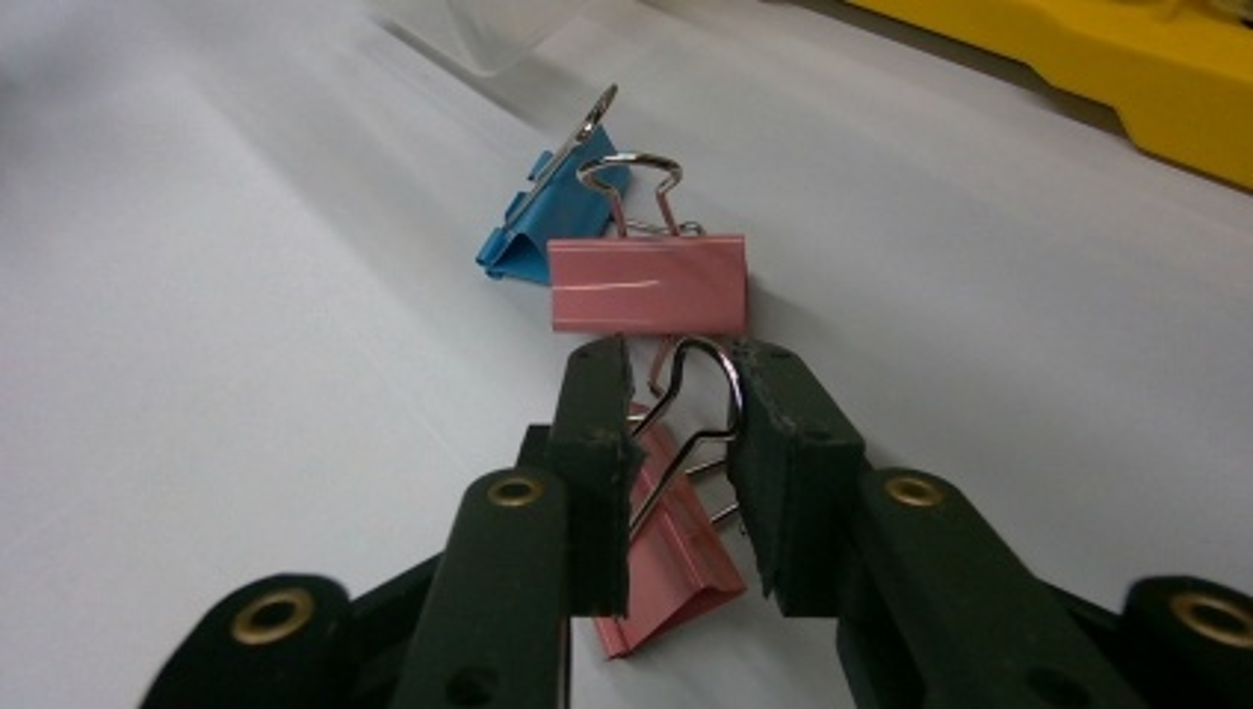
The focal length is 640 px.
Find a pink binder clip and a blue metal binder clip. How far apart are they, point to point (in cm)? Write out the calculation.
Pink binder clip: at (654, 285), depth: about 12.6 cm
Blue metal binder clip: at (560, 211), depth: about 15.7 cm
Gap in the image plane: about 3.0 cm
Depth gap = 15.7 - 12.6 = 3.1 cm
Straight-line distance = sqrt(gap in the image plane^2 + depth gap^2) = sqrt(3.0^2 + 3.1^2) = 4.3 cm
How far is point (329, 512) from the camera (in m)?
0.143
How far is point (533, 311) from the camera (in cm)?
16.3
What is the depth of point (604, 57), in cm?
21.7
